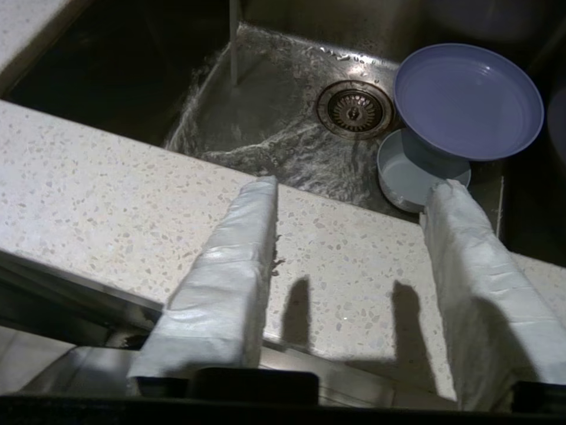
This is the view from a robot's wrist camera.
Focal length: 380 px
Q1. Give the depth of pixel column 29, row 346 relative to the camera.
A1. about 110.0 cm

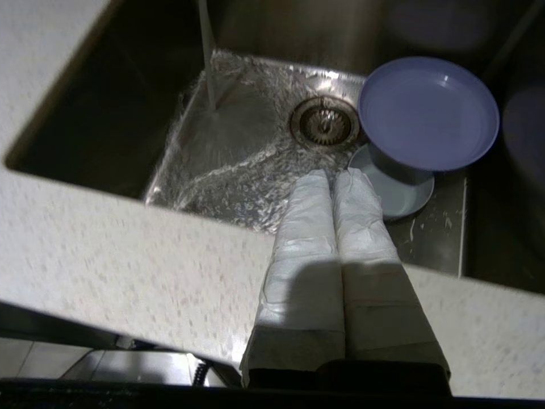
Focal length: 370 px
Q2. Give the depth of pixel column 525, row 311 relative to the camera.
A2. about 24.5 cm

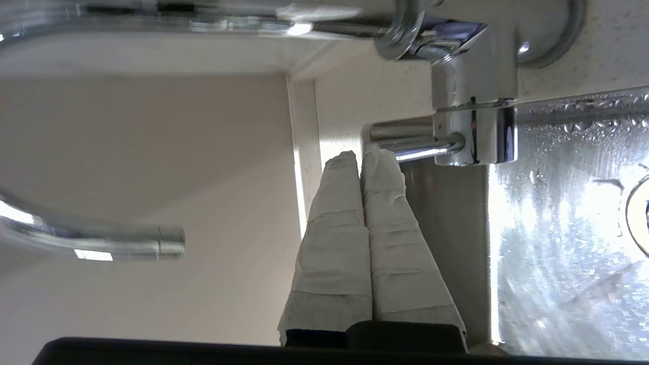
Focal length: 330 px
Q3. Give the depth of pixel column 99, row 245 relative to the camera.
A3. about 21.2 cm

